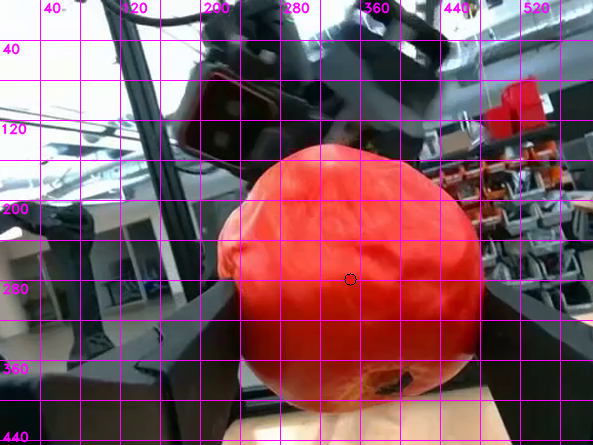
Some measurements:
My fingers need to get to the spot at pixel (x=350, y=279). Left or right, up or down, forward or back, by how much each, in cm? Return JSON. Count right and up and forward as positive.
{"right_cm": -0.3, "up_cm": 1.5, "forward_cm": -2.0}

